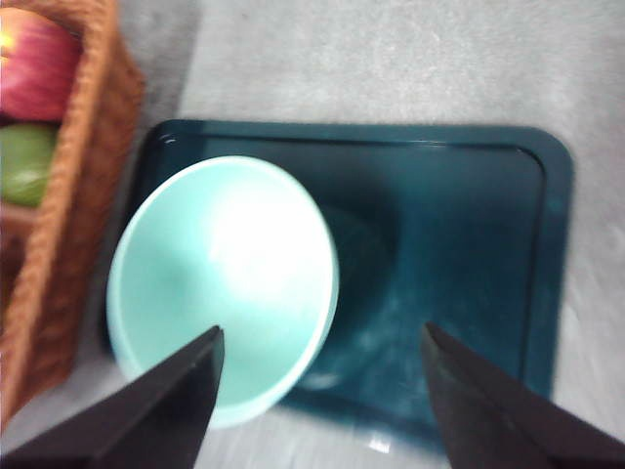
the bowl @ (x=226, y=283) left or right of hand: left
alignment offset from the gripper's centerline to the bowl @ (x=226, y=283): left by 0.057 m / down by 0.052 m
